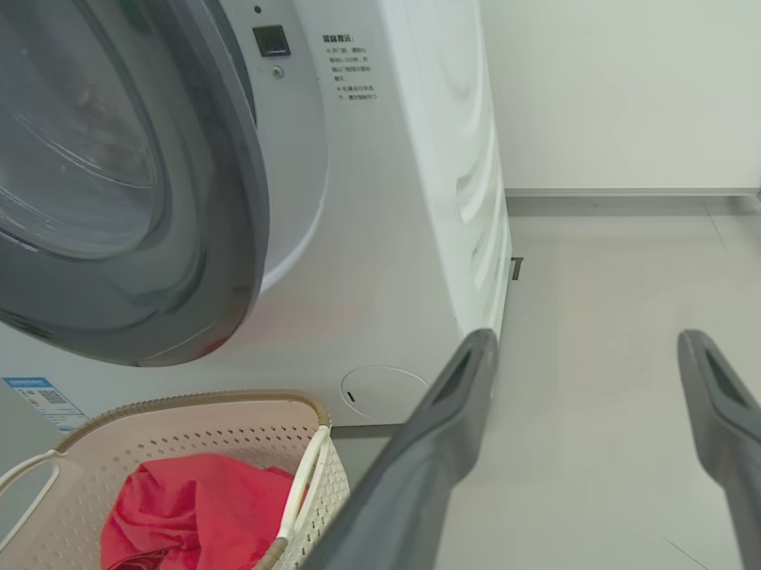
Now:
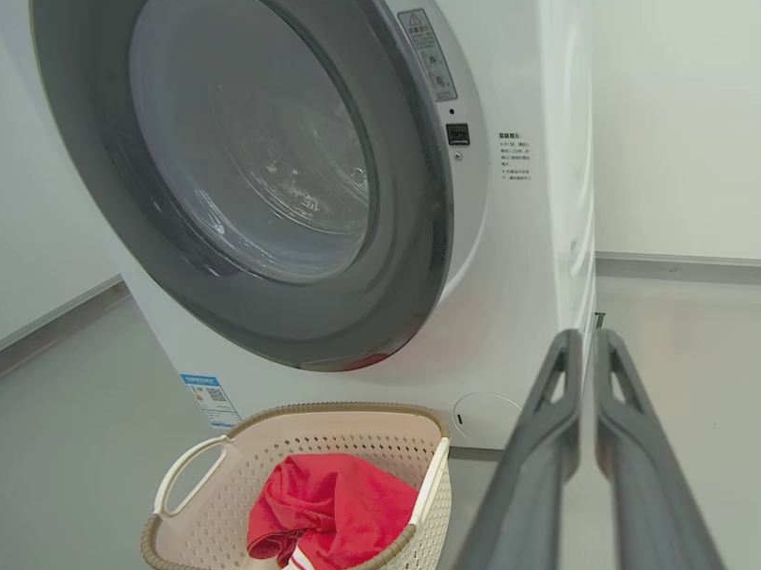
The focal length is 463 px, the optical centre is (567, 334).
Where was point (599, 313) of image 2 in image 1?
[516, 258]
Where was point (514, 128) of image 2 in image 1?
[341, 28]
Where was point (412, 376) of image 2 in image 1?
[278, 355]
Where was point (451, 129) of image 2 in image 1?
[261, 34]
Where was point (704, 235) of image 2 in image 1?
[622, 165]
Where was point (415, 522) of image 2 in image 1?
[284, 533]
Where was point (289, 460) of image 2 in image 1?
[142, 468]
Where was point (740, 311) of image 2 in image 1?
[665, 246]
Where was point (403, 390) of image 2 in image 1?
[275, 371]
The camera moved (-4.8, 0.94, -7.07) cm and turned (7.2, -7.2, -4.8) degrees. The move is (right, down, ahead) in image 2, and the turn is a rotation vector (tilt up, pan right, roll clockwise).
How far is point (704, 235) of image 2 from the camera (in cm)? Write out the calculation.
Match in image 1: (622, 165)
Lens distortion: small
Without the rotation = (622, 165) rotated by (-7.2, 7.2, 4.8) degrees = (691, 233)
Disparity in x = 691 − 704 = -13 px
Pixels from centre = 691 − 567 = 124 px
Depth = (focal length × move right − pixels from centre × move ahead) / disparity = (463 × (-4.8) − 124 × (-7.07)) / (-13) = (-2222.4 − (-876.68)) / (-13) = -1345.72 / (-13) = 103.5 cm
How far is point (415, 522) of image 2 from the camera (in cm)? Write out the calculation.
Match in image 1: (284, 533)
Lens distortion: small
Without the rotation = (284, 533) rotated by (-7.2, 7.2, 4.8) degrees = (327, 567)
Disparity in x = 327 − 415 = -88 px
Pixels from centre = 327 − 567 = -240 px
Depth = (focal length × move right − pixels from centre × move ahead) / disparity = (463 × (-4.8) − (-240) × (-7.07)) / (-88) = (-2222.4 − 1696.8) / (-88) = -3919.2 / (-88) = 44.5 cm
